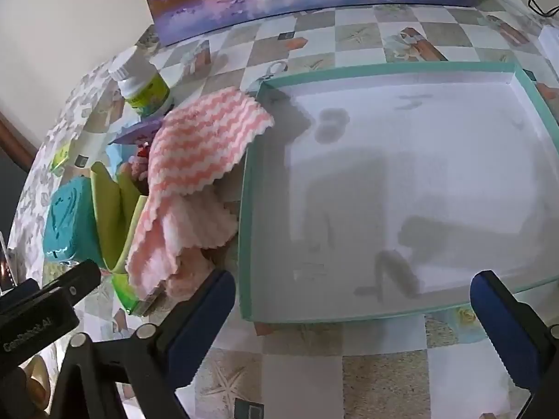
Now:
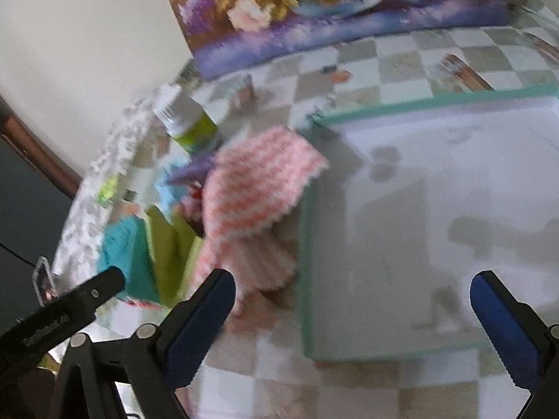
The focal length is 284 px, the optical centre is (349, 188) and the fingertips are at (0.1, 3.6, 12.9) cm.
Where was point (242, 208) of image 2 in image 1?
[186, 165]
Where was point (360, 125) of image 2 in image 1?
[310, 87]
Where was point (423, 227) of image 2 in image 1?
[369, 190]
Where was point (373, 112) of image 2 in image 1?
[323, 75]
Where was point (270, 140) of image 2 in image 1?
[220, 100]
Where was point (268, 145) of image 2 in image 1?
[217, 105]
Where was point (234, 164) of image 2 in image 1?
[181, 122]
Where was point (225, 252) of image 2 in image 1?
[165, 208]
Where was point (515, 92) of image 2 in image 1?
[471, 65]
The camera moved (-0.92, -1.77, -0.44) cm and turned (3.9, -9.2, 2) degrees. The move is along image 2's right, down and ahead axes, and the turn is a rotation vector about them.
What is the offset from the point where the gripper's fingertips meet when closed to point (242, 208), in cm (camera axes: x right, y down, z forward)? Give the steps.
Match in image 1: (186, 165)
Lens distortion: too large to triangulate
Depth ≈ 23.8 cm
Right of the camera ≈ -9.5 cm
Down from the camera ≈ 1.8 cm
Offset = (right, down, depth) - fingertips = (-9.5, 1.8, 23.8) - (0.1, 3.6, 12.9) = (-9.6, -1.8, 10.9) cm
Would closing now pinch that exact spot? no
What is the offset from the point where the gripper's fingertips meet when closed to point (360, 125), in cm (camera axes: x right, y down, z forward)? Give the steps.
Match in image 1: (310, 87)
Lens distortion: too large to triangulate
Depth ≈ 30.1 cm
Right of the camera = (x - centre x) * depth / focal length = (360 - 349) * 30.1 / 284 = 1.2 cm
Down from the camera = (y - centre y) * depth / focal length = (125 - 188) * 30.1 / 284 = -6.7 cm
Offset = (right, down, depth) - fingertips = (1.2, -6.7, 30.1) - (0.1, 3.6, 12.9) = (1.1, -10.3, 17.2) cm
Would closing now pinch that exact spot? no
